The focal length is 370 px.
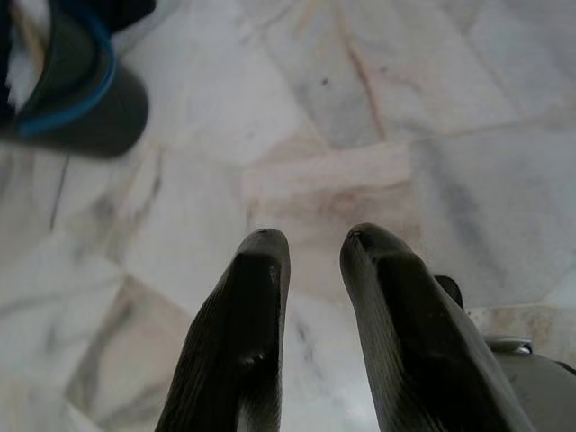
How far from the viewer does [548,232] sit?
2.103 feet

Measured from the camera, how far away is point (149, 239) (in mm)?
823

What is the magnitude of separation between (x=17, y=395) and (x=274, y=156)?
83.5 centimetres

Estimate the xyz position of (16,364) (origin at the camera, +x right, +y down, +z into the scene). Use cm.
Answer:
(-65.6, 35.6, 87.3)

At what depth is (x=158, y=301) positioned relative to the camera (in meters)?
0.807

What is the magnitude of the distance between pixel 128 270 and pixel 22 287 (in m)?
0.290

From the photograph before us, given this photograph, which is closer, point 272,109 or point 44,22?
point 44,22

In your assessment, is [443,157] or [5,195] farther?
[5,195]

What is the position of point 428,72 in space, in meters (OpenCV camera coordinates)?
(0.275, -0.283, 0.712)

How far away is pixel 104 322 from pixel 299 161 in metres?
0.577

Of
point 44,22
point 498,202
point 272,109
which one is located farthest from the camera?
point 272,109

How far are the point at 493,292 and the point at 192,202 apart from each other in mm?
627

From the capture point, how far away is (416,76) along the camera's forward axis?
0.716 m

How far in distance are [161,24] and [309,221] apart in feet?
1.983

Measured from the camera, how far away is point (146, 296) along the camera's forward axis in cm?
81.4

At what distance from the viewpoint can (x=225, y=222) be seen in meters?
0.780

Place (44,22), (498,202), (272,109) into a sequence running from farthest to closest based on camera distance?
(272,109) > (498,202) > (44,22)

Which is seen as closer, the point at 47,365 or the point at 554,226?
the point at 554,226

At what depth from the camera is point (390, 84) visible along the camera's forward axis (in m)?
0.726

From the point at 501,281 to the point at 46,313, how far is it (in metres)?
0.993

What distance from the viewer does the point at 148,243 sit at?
0.823 m

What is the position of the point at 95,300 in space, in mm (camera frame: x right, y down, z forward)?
(-450, 196, 841)

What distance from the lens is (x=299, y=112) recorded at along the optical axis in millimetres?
767
